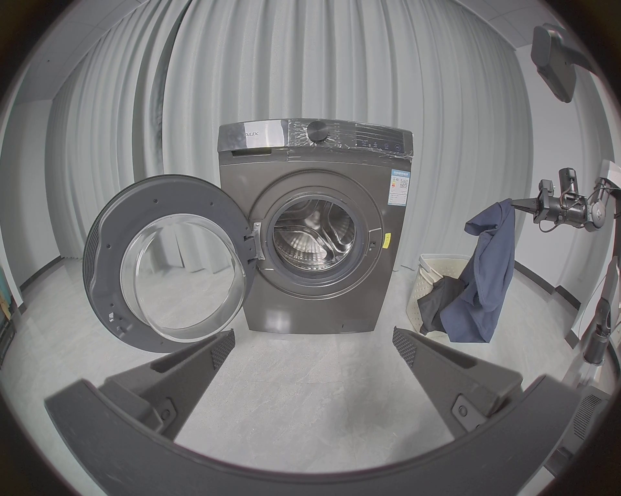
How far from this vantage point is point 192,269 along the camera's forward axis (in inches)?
43.91

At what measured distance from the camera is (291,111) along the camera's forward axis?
31.21 inches

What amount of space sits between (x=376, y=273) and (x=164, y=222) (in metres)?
0.644

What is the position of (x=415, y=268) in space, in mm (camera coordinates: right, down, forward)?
(862, 173, 1233)

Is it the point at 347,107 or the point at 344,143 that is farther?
the point at 347,107

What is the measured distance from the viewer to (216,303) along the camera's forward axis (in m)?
0.880

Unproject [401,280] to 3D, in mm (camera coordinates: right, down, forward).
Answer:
(679, 247, 1147)

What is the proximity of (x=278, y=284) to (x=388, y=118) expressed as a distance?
110.1 cm

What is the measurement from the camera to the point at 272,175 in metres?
0.454

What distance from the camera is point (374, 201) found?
48.6 cm

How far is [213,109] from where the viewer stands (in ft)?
2.427

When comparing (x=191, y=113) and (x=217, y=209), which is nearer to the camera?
(x=217, y=209)

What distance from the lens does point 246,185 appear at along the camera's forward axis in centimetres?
46.5

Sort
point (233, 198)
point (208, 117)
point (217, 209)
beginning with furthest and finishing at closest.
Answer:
point (208, 117) > point (233, 198) > point (217, 209)

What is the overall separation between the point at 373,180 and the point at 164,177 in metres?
0.527

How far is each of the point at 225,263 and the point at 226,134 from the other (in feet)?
3.263

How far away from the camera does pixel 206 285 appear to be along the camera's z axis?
102.4 cm

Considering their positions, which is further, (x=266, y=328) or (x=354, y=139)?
(x=266, y=328)

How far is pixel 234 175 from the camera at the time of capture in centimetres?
45.1

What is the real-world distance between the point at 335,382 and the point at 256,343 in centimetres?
37.2

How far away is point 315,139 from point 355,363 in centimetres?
80.5

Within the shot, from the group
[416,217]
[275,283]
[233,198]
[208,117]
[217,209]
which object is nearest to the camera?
[217,209]

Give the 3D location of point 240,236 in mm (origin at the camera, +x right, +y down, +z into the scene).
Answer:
(-197, -29, 452)
